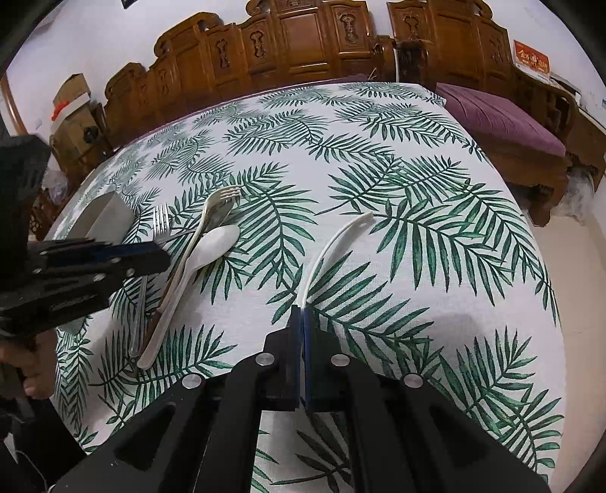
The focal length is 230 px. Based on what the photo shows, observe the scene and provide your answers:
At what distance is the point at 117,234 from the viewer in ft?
0.818

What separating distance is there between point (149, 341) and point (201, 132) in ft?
1.485

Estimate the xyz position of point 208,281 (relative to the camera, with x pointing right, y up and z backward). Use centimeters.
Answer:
(-7.8, -2.2, -18.4)

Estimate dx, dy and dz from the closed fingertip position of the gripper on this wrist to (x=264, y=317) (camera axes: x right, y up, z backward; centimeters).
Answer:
(-2.7, -0.6, -2.7)

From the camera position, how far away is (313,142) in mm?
288

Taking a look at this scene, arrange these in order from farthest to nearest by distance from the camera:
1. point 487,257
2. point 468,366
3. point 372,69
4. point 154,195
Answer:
point 372,69 → point 154,195 → point 487,257 → point 468,366

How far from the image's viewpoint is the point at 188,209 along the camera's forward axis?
0.256 metres

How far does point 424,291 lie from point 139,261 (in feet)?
0.654

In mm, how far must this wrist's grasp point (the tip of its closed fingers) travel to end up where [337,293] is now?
36

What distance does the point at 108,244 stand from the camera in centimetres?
14.5

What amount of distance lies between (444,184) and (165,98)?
1.718m

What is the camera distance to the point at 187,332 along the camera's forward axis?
16.0 cm

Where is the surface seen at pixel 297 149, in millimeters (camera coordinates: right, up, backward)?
(-5, 139, -283)

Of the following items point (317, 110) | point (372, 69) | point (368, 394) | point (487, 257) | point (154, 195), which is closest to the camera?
point (368, 394)

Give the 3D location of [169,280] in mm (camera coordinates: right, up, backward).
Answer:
(-125, -23, -195)

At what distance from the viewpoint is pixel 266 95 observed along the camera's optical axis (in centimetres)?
52.6

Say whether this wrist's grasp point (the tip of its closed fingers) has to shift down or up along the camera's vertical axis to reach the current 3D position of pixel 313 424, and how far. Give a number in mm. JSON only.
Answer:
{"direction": "down", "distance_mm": 59}

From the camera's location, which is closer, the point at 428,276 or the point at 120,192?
the point at 428,276

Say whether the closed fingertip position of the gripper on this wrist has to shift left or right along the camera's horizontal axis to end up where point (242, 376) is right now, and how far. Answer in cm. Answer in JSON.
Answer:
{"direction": "left", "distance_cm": 2.1}

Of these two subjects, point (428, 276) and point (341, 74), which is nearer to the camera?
point (428, 276)

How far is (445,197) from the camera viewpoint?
7.30 inches

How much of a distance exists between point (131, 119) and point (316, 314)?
6.718ft

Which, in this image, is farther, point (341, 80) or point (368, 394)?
point (341, 80)

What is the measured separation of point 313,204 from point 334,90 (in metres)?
0.411

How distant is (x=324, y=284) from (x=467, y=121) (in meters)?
0.721

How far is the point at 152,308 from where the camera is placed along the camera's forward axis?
18.0 centimetres

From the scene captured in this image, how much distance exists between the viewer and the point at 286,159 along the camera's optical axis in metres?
0.273
